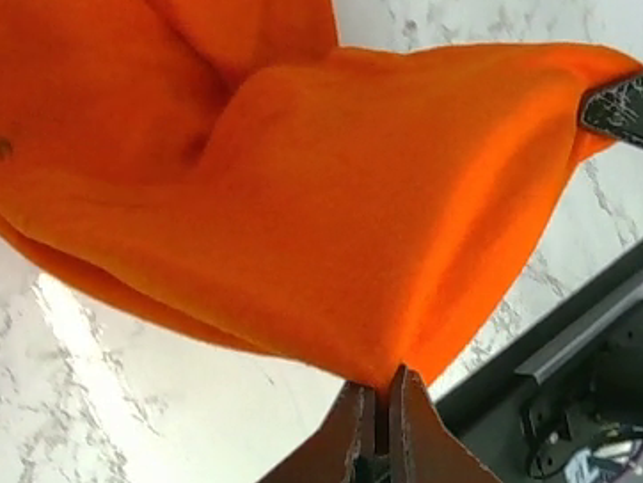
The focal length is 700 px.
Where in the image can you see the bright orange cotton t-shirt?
(292, 189)

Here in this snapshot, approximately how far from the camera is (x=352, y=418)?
0.109 meters

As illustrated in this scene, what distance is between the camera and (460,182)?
192mm

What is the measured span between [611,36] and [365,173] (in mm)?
450

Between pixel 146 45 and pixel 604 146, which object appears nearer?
pixel 604 146

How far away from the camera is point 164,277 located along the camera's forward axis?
0.643ft

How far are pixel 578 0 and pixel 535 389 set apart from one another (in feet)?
0.989

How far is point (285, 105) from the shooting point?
0.889 ft

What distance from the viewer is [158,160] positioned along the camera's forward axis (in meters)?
0.311

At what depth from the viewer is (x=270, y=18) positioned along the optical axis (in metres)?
0.350

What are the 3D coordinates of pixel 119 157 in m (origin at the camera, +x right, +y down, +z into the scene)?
(-0.083, -0.035, 0.304)

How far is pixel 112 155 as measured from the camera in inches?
11.92

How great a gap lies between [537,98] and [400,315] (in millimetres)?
119

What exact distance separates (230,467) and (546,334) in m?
0.281

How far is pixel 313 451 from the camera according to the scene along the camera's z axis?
96mm

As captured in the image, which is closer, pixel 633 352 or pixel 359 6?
pixel 359 6

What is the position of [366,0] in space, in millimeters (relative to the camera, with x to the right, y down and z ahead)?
(27, -137, 408)
